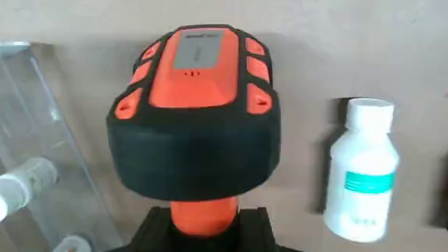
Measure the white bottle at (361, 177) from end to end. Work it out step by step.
Actual size ≈ 10.4 cm
Edge pixels: (355, 241), (370, 99)
Apparent size = √((370 − 355)² + (241 − 99)²) = 143 px
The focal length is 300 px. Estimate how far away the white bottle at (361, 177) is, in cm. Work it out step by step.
Distance = focal length × actual size ÷ apparent size = 300 × 10.4 ÷ 143 = 21.8 cm
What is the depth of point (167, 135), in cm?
8.2
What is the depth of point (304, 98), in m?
0.23
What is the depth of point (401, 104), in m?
0.23
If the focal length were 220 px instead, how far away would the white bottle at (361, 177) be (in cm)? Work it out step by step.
Distance = focal length × actual size ÷ apparent size = 220 × 10.4 ÷ 143 = 16.0 cm
